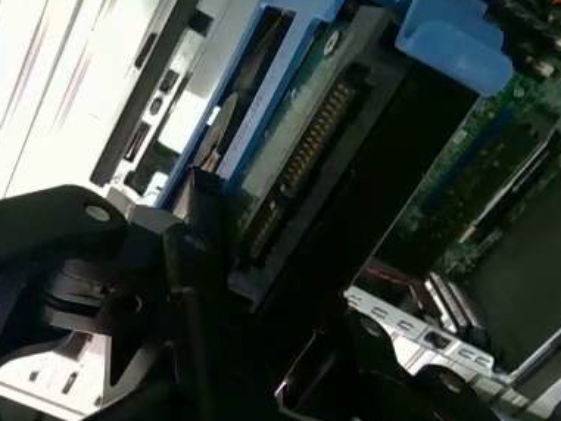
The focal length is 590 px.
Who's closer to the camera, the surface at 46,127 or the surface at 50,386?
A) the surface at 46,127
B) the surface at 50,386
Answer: A
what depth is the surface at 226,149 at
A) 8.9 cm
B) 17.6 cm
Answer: B
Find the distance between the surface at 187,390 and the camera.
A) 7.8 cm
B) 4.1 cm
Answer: A
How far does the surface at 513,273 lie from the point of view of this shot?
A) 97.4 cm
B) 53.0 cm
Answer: B
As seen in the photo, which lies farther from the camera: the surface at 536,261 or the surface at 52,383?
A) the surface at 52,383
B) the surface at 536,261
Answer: A
